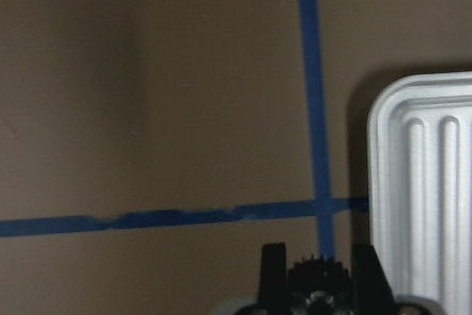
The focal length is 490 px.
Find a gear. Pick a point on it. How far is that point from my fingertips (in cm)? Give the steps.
Where the fingertips would meet: pixel (318, 276), depth ≈ 16.0 cm
Gear: pixel (319, 283), depth ≈ 13.6 cm
Ahead = object depth − fingertip depth = 13.6 − 16.0 = -2.4 cm
Right of the fingertips ≈ -0.2 cm
Down from the fingertips ≈ -0.7 cm
Total distance = √(ahead² + right² + down²) = √((-2.4)² + (-0.2)² + (-0.7)²) = 2.5 cm
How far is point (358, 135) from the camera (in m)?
0.281
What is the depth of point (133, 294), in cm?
29.1
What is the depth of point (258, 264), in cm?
29.2
